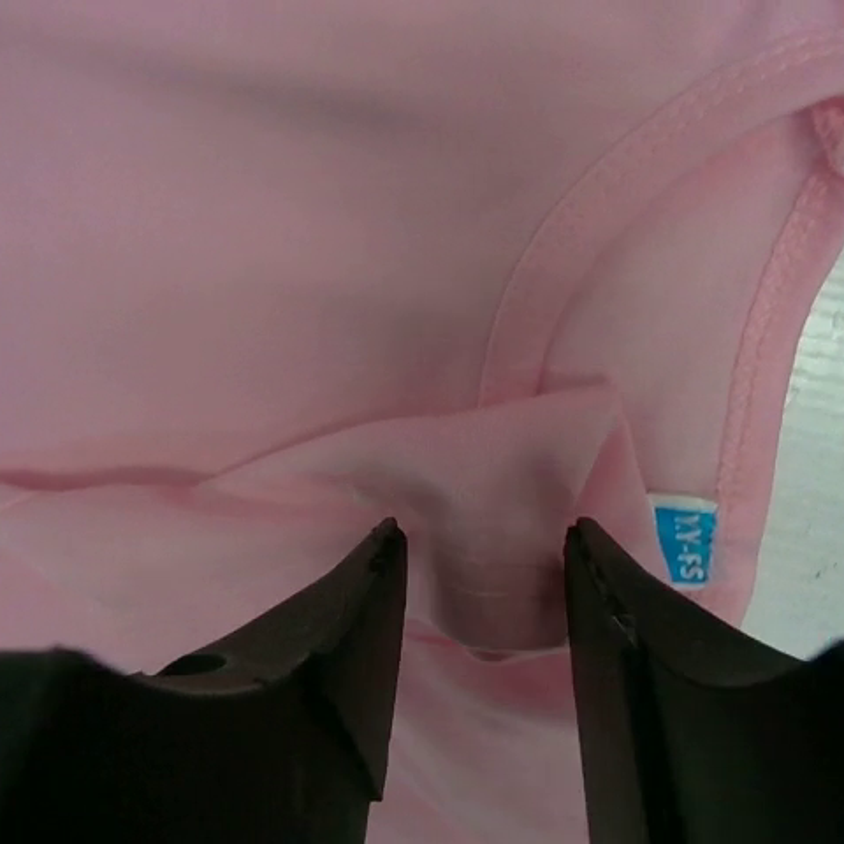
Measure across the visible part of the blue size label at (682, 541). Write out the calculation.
Real size ≈ 1.3 cm
Edges: (660, 541), (714, 541)
Apparent size = 714 − 660 = 54 px
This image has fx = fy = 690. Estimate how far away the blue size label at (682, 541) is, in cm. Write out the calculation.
Distance = focal length × real size / apparent size = 690 × 1.3 / 54 = 16.6 cm
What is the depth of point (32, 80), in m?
0.17
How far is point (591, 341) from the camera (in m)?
0.15
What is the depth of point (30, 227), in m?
0.18
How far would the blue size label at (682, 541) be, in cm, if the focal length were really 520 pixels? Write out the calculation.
Distance = focal length × real size / apparent size = 520 × 1.3 / 54 = 12.5 cm
